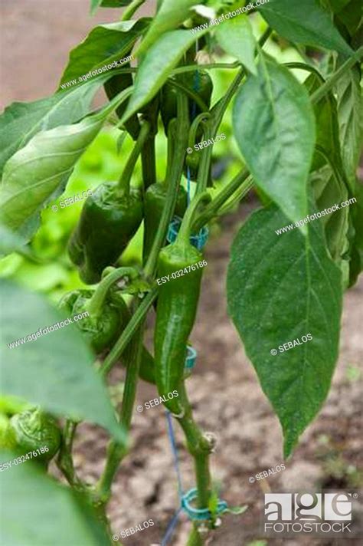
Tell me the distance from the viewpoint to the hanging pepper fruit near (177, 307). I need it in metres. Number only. 0.776
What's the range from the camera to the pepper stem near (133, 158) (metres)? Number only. 0.761
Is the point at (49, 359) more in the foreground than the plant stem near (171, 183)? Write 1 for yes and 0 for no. 1
